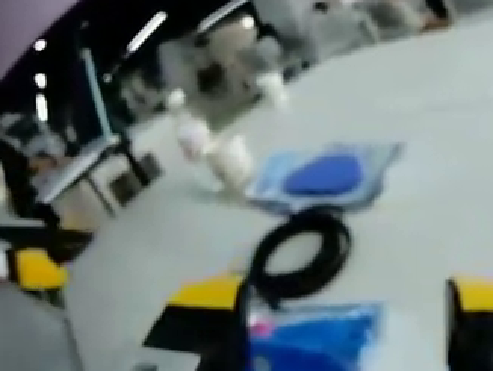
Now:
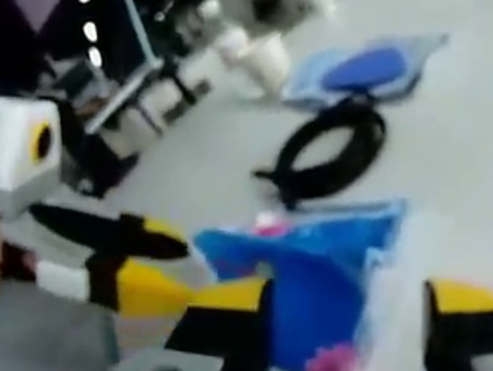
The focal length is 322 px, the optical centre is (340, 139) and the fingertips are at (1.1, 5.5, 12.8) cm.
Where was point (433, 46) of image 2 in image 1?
[388, 157]
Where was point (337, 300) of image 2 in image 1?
out of view
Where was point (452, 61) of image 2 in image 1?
[409, 169]
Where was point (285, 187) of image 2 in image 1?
[264, 289]
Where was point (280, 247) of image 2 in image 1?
[276, 345]
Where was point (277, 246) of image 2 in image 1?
[273, 344]
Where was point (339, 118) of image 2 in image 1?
[306, 224]
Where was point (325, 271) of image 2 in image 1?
[323, 365]
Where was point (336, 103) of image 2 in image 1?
[302, 209]
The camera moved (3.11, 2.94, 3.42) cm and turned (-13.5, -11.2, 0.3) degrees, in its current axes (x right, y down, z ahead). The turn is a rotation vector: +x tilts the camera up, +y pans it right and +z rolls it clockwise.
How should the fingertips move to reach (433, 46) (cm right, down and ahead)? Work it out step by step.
In image 1: (388, 157)
Lens distortion: too large to triangulate
Depth by eye ≈ 32.0 cm
Right of the camera ≈ 9.8 cm
Down from the camera ≈ -9.9 cm
Offset = (right, down, depth) - fingertips = (9.8, -9.9, 32.0) - (1.1, 5.5, 12.8) = (8.7, -15.4, 19.2) cm
Would the fingertips close on that exact spot? no
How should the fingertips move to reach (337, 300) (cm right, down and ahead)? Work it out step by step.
In image 1: out of view, so can't triangulate
Depth by eye ≈ 13.9 cm
Right of the camera ≈ -0.1 cm
Down from the camera ≈ 7.6 cm
Offset = (right, down, depth) - fingertips = (-0.1, 7.6, 13.9) - (1.1, 5.5, 12.8) = (-1.2, 2.1, 1.1) cm
Would the fingertips close on that exact spot? no
